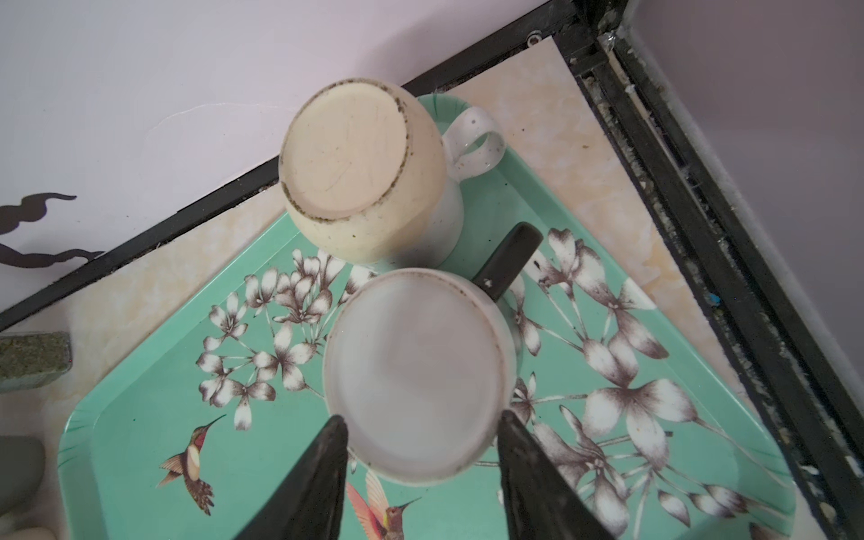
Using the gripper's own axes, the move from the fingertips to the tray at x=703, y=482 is 149 mm right, 81 mm down and 28 mm forward.
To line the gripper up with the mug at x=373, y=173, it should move 18 mm left and 58 mm up.
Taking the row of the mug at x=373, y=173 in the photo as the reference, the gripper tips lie below it.
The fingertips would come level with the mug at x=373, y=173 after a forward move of 72 mm.
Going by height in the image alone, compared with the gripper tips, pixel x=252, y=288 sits higher.
